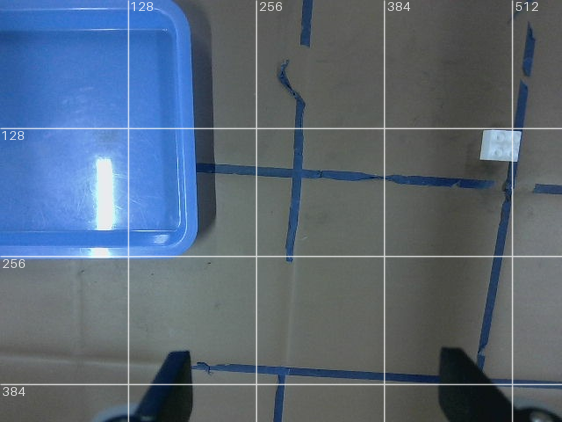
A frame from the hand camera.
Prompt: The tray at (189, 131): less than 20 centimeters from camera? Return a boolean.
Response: false

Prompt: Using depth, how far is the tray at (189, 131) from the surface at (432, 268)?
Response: about 31.1 centimeters

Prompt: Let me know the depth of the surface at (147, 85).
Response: about 43.3 centimeters

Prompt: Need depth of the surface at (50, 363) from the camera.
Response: about 49.0 centimeters

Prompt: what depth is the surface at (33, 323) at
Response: about 48.1 centimeters

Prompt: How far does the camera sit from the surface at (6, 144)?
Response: about 44.3 centimeters

